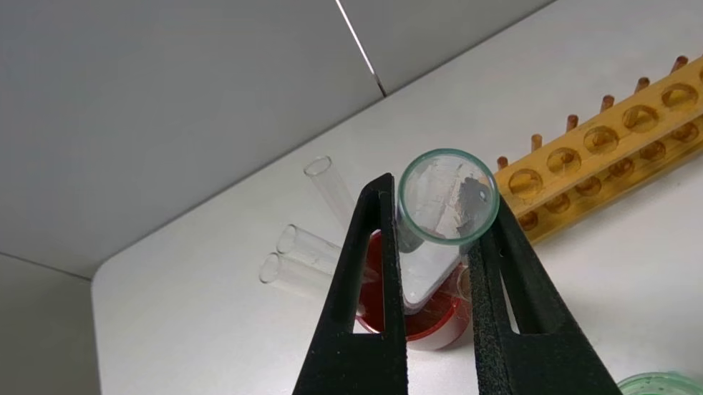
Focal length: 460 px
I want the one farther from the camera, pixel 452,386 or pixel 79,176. pixel 79,176
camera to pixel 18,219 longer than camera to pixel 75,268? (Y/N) N
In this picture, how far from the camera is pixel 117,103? about 39.1 centimeters
